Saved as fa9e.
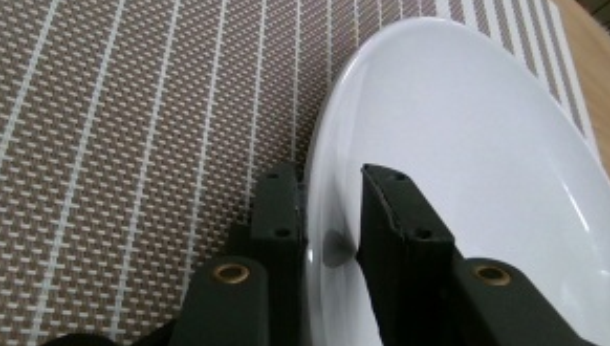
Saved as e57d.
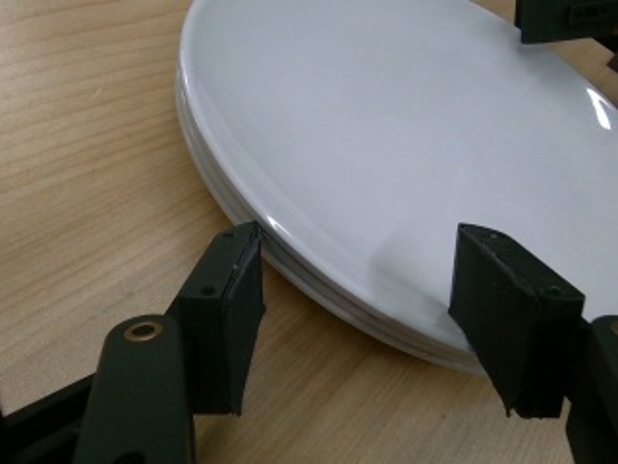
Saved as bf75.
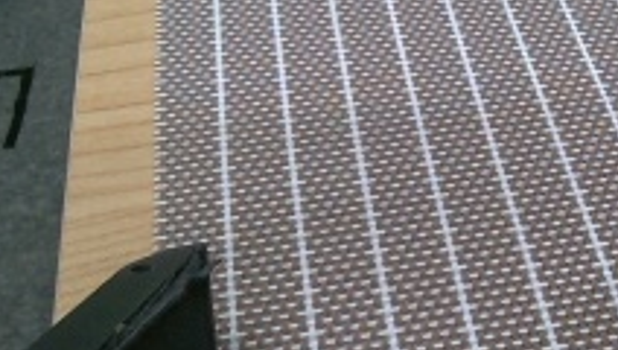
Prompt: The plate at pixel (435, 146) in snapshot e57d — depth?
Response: The estimated depth of the plate at pixel (435, 146) in snapshot e57d from the camera is 185 mm.

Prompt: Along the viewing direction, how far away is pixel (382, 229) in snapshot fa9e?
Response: Measured from the camera, pixel (382, 229) in snapshot fa9e is 82 mm away.

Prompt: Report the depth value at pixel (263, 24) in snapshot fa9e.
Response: Pixel (263, 24) in snapshot fa9e has a depth from the camera of 132 mm.

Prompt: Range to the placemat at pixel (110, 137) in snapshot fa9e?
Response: From the lens, the placemat at pixel (110, 137) in snapshot fa9e is about 93 mm away.

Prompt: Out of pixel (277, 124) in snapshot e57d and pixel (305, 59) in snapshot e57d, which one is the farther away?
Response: Measured from the camera, the farther of pixel (277, 124) in snapshot e57d and pixel (305, 59) in snapshot e57d is pixel (305, 59) in snapshot e57d.

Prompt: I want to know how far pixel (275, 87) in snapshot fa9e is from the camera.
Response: The z-distance from the camera to pixel (275, 87) in snapshot fa9e is 127 mm.

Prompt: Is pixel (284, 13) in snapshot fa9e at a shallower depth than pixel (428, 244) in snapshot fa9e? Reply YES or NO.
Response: NO.

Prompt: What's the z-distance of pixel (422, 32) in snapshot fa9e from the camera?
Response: The distance between the lens and pixel (422, 32) in snapshot fa9e is 158 mm.

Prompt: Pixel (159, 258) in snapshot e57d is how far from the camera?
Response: Pixel (159, 258) in snapshot e57d lies at roughly 119 mm from the camera.

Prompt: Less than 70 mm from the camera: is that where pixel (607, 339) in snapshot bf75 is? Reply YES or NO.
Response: NO.

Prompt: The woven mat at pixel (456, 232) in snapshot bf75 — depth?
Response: The estimated depth of the woven mat at pixel (456, 232) in snapshot bf75 from the camera is 112 mm.

